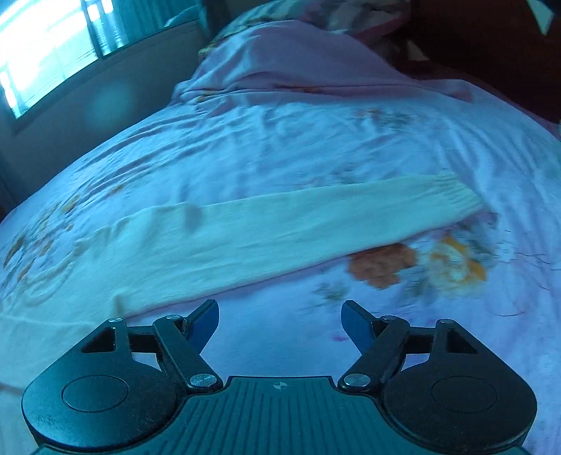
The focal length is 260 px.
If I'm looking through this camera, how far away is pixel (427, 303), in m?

roughly 0.170 metres

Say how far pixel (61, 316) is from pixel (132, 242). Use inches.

roughly 5.5 inches

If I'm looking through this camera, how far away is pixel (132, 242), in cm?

roughly 29.1 centimetres

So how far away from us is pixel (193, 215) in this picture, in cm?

roughly 30.2 centimetres

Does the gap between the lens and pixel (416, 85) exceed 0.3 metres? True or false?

true

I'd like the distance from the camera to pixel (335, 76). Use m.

roughly 0.509 metres

